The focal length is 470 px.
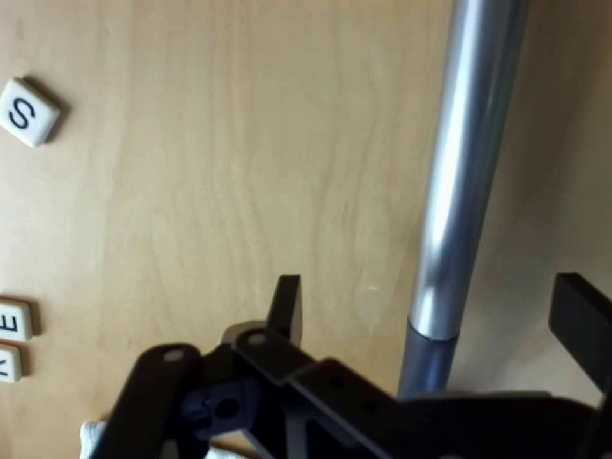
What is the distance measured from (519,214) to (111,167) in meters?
0.16

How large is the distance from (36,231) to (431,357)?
0.548 feet

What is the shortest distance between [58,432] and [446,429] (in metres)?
0.23

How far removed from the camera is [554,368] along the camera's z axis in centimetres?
18.9

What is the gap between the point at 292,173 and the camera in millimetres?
177

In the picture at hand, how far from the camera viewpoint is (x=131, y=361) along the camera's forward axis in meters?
0.22

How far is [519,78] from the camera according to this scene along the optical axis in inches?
5.98

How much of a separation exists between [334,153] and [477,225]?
57 mm

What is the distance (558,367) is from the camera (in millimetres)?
188

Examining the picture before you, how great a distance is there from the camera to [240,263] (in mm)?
194

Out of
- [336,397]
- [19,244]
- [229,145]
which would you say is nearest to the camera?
[336,397]

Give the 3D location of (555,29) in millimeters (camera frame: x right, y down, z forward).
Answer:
(80, -64, 145)

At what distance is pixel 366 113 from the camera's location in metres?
0.16

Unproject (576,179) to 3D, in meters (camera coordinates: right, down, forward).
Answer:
(0.096, -0.018, 0.160)

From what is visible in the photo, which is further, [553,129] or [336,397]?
[553,129]

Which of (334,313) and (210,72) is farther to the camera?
(334,313)

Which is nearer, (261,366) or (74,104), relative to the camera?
(261,366)

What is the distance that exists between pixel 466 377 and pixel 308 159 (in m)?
0.12

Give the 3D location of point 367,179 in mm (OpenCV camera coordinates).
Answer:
(23, -19, 173)

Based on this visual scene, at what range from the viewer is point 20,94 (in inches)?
6.98

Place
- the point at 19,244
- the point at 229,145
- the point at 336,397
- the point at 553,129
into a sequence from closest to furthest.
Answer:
the point at 336,397 → the point at 553,129 → the point at 229,145 → the point at 19,244

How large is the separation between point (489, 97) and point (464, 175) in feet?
0.08

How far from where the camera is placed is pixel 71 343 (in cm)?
22.3
